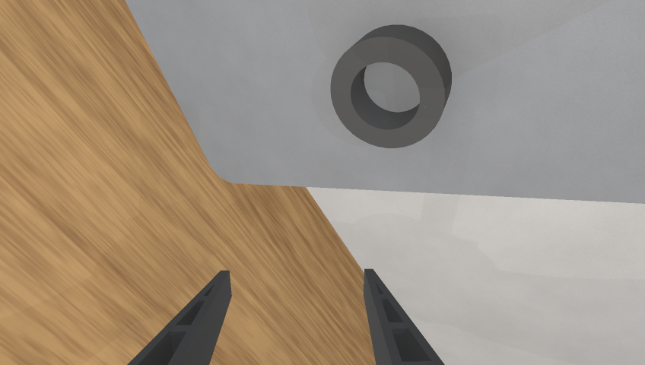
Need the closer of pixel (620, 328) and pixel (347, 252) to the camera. pixel (620, 328)
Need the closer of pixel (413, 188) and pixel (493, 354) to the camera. pixel (413, 188)
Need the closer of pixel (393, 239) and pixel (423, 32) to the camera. pixel (423, 32)
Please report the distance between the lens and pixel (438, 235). about 21.4 centimetres
